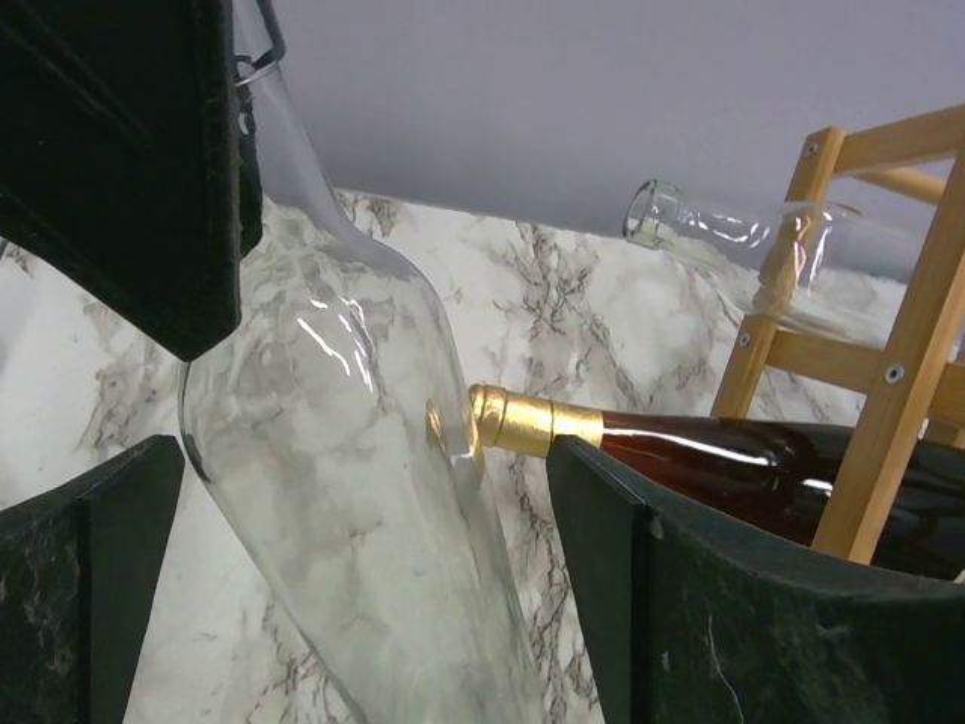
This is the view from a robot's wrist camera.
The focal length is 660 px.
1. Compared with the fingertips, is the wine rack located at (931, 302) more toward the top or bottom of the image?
top
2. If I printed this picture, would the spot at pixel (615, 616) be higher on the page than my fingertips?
no
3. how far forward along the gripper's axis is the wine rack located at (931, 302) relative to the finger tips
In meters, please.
0.087
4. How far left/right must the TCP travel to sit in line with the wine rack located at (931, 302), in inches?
right: 8.0
